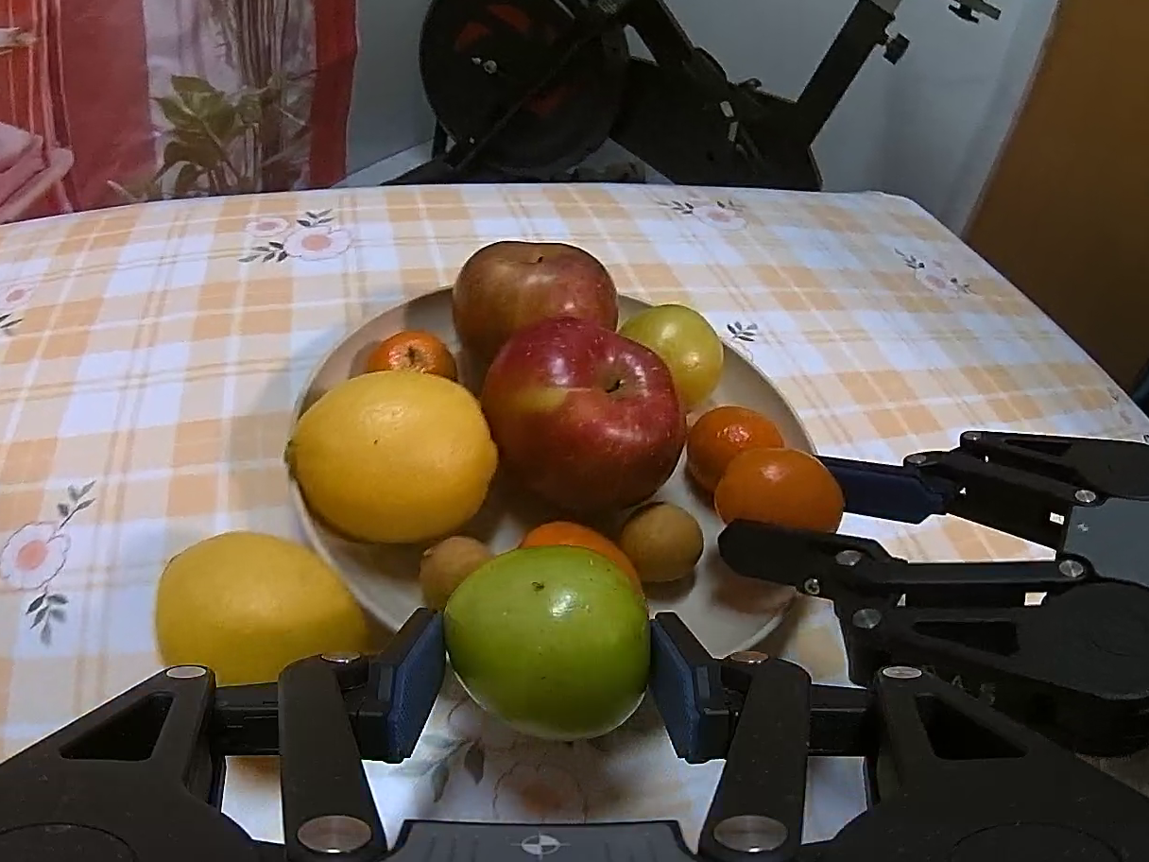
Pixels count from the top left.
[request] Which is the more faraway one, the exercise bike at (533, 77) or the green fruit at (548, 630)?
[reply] the exercise bike
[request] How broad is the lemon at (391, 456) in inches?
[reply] 2.4 inches
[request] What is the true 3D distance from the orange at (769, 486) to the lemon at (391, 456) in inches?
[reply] 4.6 inches
